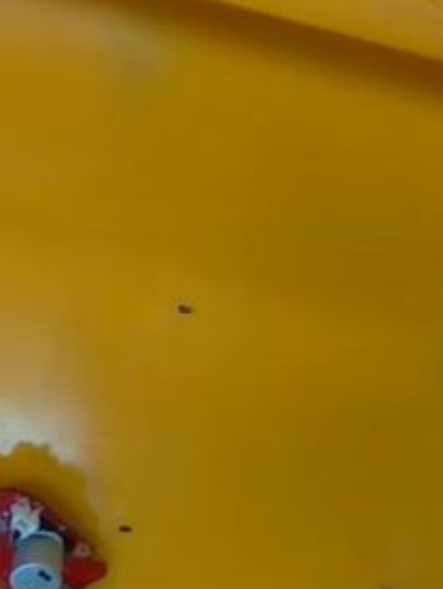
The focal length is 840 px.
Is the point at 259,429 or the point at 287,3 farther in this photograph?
the point at 259,429

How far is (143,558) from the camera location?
292mm

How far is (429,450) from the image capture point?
27.4 centimetres

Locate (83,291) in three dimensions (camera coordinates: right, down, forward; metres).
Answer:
(-0.041, -0.001, 0.251)

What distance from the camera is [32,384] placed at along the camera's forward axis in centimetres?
26.4

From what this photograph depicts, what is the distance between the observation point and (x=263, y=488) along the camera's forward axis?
28.0 centimetres

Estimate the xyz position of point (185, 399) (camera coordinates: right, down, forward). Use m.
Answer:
(-0.011, 0.033, 0.266)

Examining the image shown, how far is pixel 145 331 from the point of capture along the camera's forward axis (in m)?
0.256

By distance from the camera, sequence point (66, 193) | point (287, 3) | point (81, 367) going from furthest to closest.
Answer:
point (81, 367) > point (66, 193) > point (287, 3)

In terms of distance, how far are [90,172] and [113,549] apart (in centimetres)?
13.4

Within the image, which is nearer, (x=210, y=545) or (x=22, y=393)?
(x=22, y=393)

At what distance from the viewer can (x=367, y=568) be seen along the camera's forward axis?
29.4 cm

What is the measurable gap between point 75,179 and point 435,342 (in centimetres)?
12.0

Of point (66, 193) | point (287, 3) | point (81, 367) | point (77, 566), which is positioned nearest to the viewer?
point (287, 3)

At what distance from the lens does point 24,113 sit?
230mm

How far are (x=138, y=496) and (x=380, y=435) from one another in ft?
0.272

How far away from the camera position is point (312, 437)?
0.892 feet

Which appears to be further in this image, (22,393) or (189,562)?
(189,562)

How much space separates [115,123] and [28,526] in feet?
0.421

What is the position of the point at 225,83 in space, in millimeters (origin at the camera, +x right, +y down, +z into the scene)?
(1, -58, 227)

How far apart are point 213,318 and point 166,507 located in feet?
0.237

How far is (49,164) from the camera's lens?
0.236m

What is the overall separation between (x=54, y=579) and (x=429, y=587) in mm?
132
